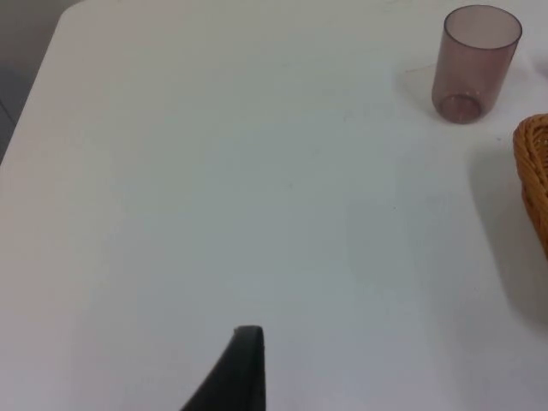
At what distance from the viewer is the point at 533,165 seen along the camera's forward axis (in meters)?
0.423

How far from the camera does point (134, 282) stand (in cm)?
44.7

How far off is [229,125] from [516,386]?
35.9cm

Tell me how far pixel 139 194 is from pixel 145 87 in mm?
159

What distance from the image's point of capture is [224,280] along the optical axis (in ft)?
1.460

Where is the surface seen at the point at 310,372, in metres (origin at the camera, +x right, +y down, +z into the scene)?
(0.025, 0.118, 0.394)

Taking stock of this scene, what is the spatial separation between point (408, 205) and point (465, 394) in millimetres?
173

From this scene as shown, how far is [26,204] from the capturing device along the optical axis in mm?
504

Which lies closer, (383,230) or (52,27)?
(383,230)

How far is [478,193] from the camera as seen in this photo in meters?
0.489

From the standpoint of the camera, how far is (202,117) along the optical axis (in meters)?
0.568

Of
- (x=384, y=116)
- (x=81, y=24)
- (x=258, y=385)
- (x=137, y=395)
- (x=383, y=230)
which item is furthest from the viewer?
(x=81, y=24)

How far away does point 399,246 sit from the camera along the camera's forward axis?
1.504ft

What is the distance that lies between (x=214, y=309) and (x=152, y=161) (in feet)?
0.599

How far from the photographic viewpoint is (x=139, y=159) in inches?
21.03

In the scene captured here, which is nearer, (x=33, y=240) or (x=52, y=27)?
(x=33, y=240)

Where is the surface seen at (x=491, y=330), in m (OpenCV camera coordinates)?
(0.165, 0.089, 0.408)

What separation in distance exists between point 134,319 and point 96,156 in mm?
196

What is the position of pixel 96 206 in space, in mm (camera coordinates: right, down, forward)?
(-171, -8, 499)

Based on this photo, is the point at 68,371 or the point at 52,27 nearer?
the point at 68,371

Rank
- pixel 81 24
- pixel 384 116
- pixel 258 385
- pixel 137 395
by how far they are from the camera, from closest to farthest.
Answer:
1. pixel 258 385
2. pixel 137 395
3. pixel 384 116
4. pixel 81 24

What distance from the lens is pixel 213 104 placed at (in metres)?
0.580

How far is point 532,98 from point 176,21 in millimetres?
433
